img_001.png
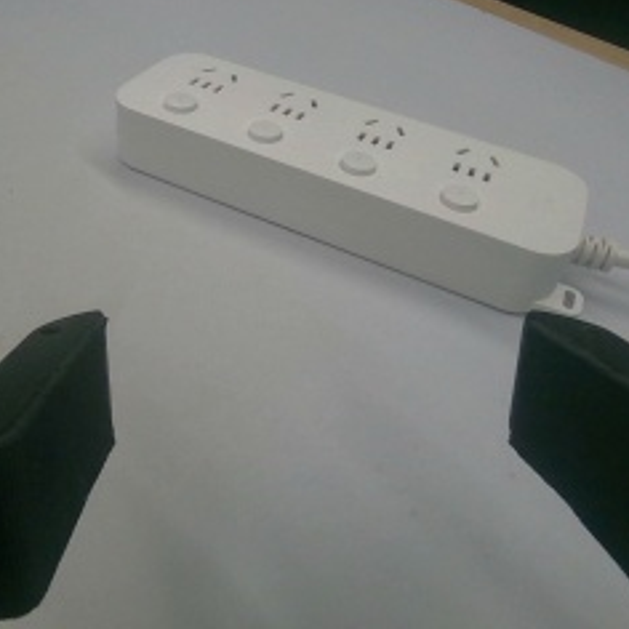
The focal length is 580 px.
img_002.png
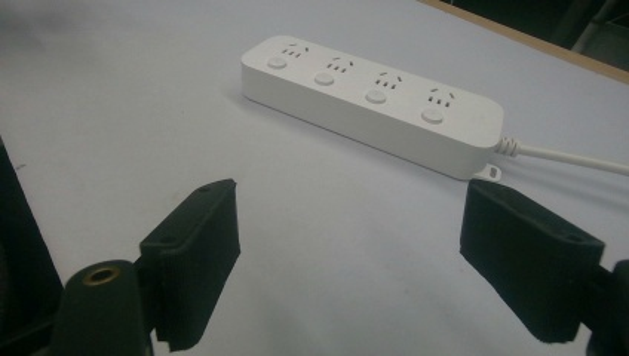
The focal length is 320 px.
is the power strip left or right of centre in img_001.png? Right.
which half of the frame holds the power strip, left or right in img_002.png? Right.
